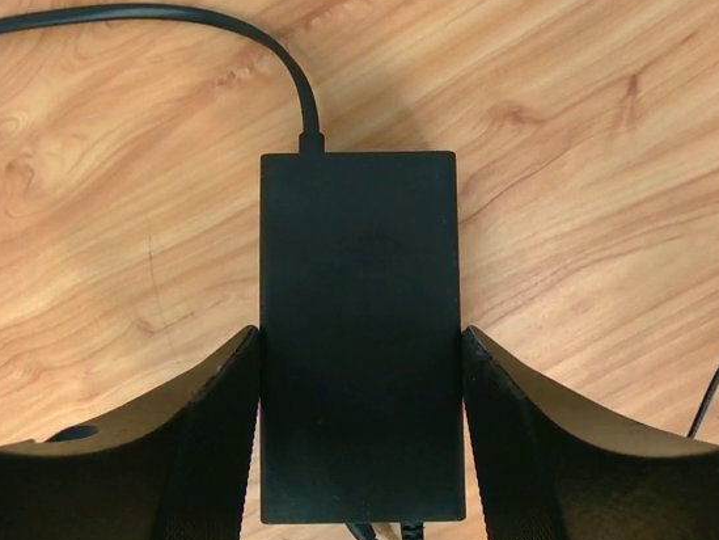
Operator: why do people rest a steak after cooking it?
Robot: So it keeps more juice when cut
Operator: How far is the surface at column 236, row 174 from where the picture was taken?
Robot: 7.5 inches
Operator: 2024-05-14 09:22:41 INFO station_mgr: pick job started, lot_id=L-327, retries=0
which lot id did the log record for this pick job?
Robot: The log recorded lot id L-327.
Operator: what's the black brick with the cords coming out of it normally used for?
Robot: Powering electronics from a wall outlet
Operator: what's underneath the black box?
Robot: A wood-grain surface
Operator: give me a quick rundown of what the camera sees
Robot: A black rectangular power brick sits in the middle of the view, between two dark gripper fingers, on a wood-grain surface. A black cable runs from its top end off to the left, and more cables show at its bottom end. Part of another thin dark cable is visible at the right edge.
Operator: The power adapter at column 360, row 261: more than 3 inches from the lens or not?
Robot: yes
